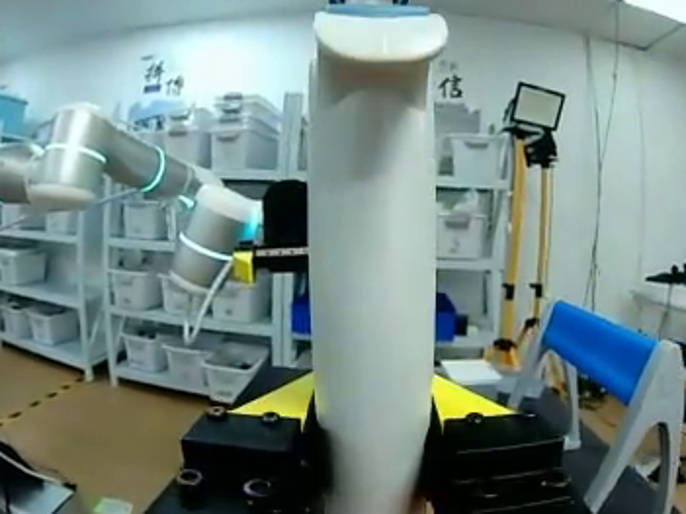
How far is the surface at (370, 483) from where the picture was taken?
7.9 centimetres from the camera.
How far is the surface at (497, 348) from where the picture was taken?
197.4 centimetres from the camera.
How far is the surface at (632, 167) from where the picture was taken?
242.1 centimetres from the camera.
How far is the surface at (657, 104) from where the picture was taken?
235.6 centimetres from the camera.
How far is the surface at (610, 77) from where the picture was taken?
238.5 centimetres from the camera.
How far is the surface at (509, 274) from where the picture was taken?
194.3 centimetres from the camera.
